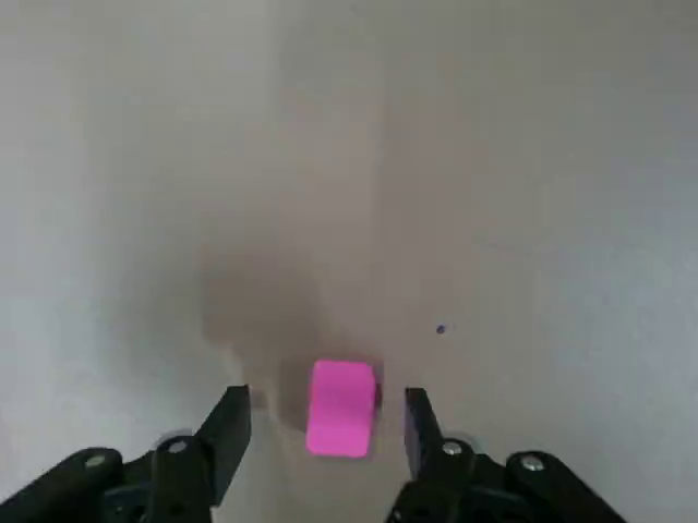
- measured depth of the spot at pixel (261, 32): 141 mm
- viewer distance to the spot at pixel (465, 45): 144 mm
- camera depth of the spot at pixel (288, 195): 152 mm
- the spot at pixel (316, 378) distance from viewpoint: 157 mm
- camera-to-spot at pixel (300, 201) distance: 152 mm
